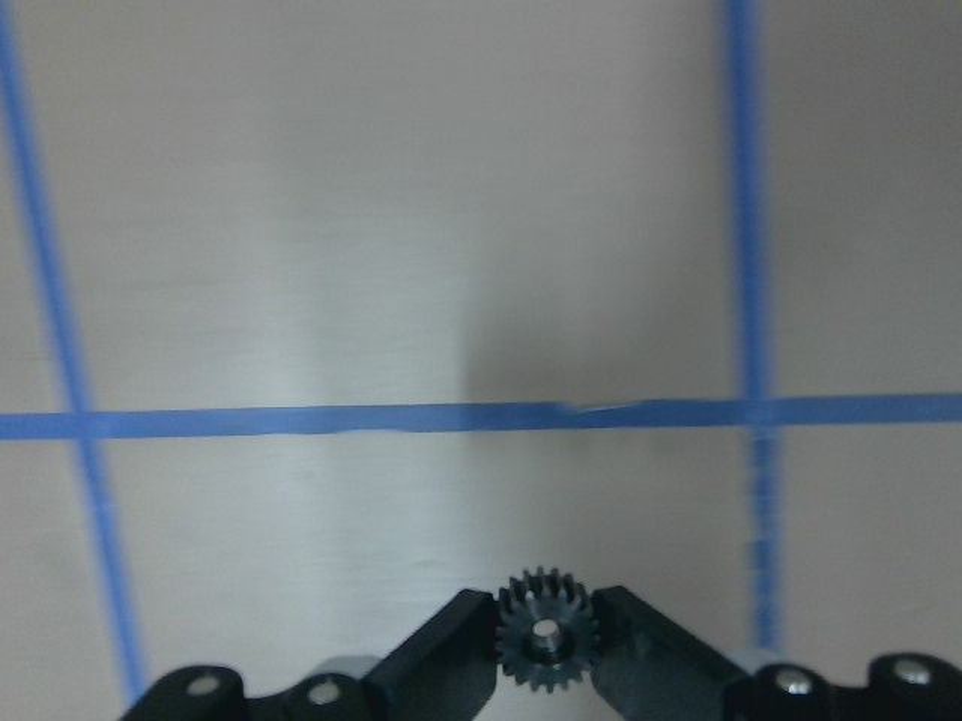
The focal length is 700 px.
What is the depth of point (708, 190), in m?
0.224
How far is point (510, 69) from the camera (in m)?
0.222
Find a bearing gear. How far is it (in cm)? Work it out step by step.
Pixel: (546, 645)
Edges: (496, 630), (595, 630)
Span in the image = 595 - 496 = 99 px
Real span ≈ 2.0 cm
Distance from the camera = focal length * real span / span in the image = 700 * 2.0 / 99 = 14.1 cm
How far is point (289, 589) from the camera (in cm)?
26.2
